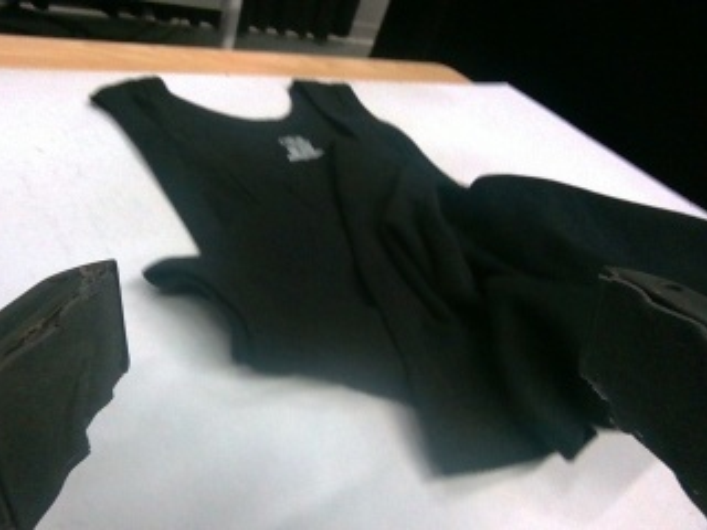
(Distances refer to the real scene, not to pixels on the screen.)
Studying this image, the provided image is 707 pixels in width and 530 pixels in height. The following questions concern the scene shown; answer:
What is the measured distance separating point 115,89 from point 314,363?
8.82 inches

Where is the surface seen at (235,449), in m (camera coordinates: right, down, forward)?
(-0.040, 0.063, 0.159)

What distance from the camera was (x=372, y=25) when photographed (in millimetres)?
2598

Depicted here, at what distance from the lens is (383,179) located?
320 mm

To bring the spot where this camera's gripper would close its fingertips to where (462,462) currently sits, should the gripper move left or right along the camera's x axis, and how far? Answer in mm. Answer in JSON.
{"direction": "right", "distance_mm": 43}

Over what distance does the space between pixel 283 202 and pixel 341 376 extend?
11.4 centimetres

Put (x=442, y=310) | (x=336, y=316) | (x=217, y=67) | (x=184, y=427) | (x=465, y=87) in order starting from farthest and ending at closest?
1. (x=465, y=87)
2. (x=217, y=67)
3. (x=442, y=310)
4. (x=336, y=316)
5. (x=184, y=427)

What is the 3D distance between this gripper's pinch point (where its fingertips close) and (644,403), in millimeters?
60

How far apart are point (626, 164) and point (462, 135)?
213 mm

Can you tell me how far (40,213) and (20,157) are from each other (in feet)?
0.146

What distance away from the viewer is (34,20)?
5.276 feet

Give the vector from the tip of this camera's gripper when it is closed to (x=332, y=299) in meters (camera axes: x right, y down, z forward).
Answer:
(-0.009, 0.008, 0.111)

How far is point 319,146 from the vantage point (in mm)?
332

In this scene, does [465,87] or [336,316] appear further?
[465,87]

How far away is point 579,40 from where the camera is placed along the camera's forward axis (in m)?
1.068

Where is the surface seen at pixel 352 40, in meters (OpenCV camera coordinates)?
(-0.012, -1.194, 2.559)

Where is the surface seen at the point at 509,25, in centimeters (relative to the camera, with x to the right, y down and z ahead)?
(37.4, -58.2, 119.8)

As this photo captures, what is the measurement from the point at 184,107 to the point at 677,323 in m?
0.301

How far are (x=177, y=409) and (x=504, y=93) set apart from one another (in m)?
0.551

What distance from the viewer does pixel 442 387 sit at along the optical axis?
8.28 inches

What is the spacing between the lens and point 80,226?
20.5cm

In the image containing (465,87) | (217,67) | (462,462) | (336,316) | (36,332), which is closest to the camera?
(36,332)

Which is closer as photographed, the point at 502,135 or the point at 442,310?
the point at 442,310

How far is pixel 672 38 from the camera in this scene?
3.061 ft

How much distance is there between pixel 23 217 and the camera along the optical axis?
0.197 meters

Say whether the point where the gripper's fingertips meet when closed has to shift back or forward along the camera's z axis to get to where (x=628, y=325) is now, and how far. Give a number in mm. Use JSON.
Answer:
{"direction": "back", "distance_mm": 31}

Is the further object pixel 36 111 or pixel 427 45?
pixel 427 45
